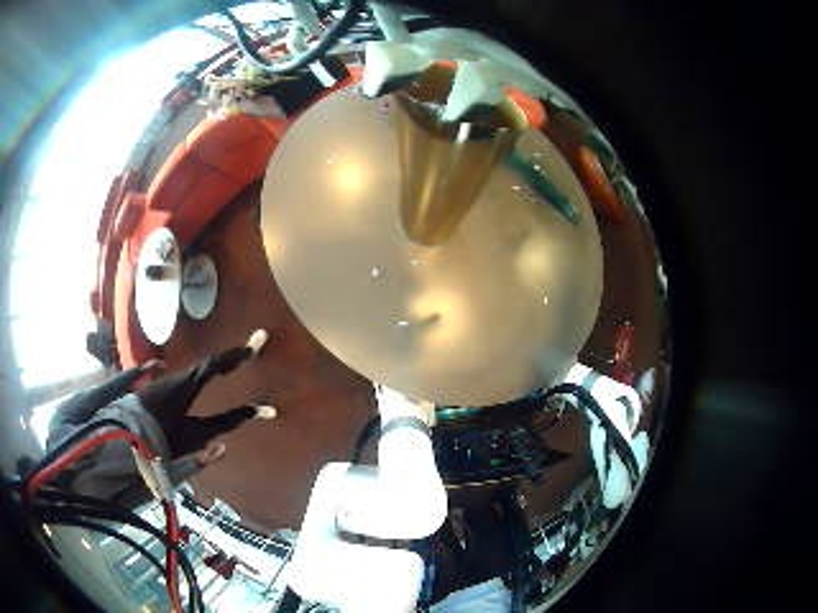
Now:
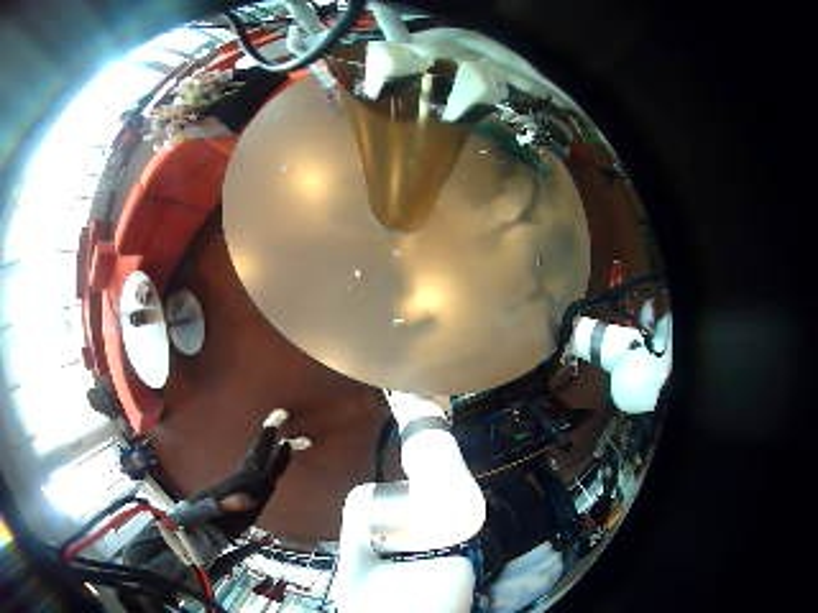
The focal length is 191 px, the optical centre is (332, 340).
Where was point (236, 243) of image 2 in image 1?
[268, 221]
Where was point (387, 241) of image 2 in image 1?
[407, 250]
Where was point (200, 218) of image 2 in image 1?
[234, 190]
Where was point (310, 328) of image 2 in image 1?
[322, 313]
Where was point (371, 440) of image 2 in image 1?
[353, 438]
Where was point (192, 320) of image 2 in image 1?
[206, 286]
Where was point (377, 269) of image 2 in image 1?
[394, 272]
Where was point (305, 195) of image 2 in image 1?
[344, 190]
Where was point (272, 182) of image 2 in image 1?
[315, 172]
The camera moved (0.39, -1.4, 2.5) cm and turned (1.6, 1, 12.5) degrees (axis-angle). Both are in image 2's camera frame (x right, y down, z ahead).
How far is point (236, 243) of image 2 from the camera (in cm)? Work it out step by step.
Match in image 1: (268, 221)
Lens distortion: too large to triangulate
Estimated depth ≈ 36.5 cm
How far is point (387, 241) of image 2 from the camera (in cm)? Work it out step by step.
Match in image 1: (407, 250)
Lens distortion: too large to triangulate
Estimated depth ≈ 29.5 cm
